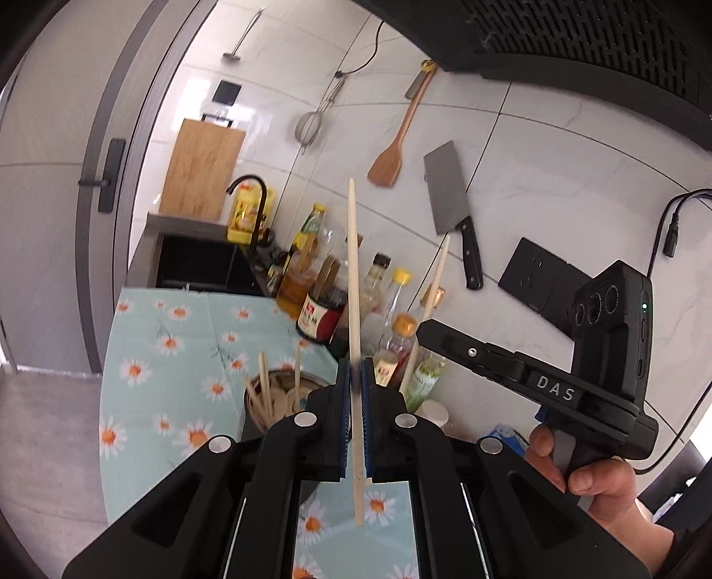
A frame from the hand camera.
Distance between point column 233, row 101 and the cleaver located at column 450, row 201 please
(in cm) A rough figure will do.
Just about 85 centimetres.
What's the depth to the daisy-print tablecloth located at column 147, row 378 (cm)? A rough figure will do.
The daisy-print tablecloth located at column 147, row 378 sits about 32 centimetres away.
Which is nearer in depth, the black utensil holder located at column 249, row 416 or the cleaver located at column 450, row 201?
Closer: the black utensil holder
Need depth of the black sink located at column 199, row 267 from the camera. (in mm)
Maybe 918 millimetres.
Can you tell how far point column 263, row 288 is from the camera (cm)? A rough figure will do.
75 centimetres, roughly.
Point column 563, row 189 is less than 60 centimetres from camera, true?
Yes
